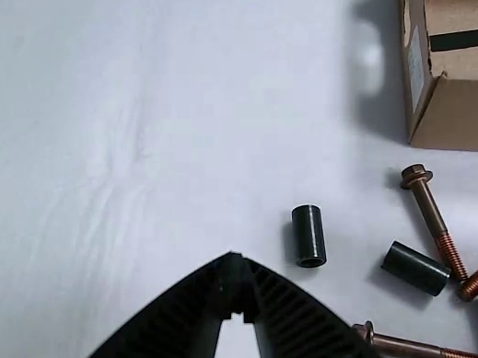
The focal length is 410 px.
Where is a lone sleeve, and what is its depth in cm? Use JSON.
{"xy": [308, 236], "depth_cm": 24.7}
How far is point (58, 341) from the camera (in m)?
0.237
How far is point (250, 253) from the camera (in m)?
0.258
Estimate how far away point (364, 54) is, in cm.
34.5
